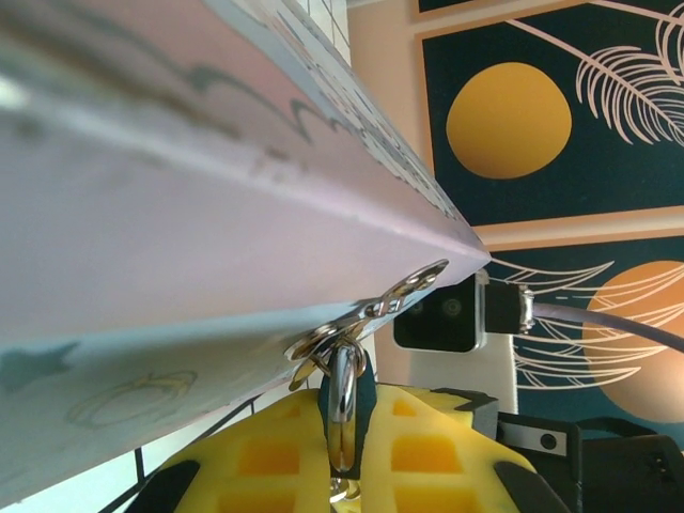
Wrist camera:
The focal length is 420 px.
farther item, the point at (x=188, y=441) vs the point at (x=499, y=470):
The point at (x=188, y=441).
nearest to cam (the point at (x=506, y=471)|the point at (x=493, y=373)):
The point at (x=506, y=471).
range the point at (x=506, y=471) to the point at (x=493, y=373):
15.1 cm.
camera range to the point at (x=573, y=401):
63.0 cm.
which nearer the point at (x=550, y=73) vs the point at (x=337, y=402):
The point at (x=337, y=402).
